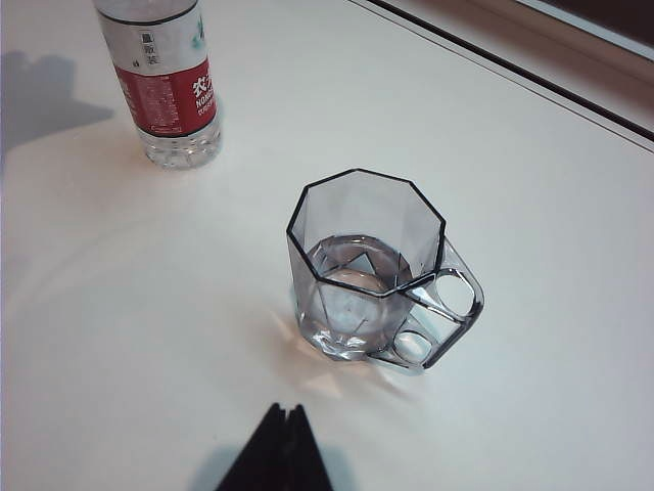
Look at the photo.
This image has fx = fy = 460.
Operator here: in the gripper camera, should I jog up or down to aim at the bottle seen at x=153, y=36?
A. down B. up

B

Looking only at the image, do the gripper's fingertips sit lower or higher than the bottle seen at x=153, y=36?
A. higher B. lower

B

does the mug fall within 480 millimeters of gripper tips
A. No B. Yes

B

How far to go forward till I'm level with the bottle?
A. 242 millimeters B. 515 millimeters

A

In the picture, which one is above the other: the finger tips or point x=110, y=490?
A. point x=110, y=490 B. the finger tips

B

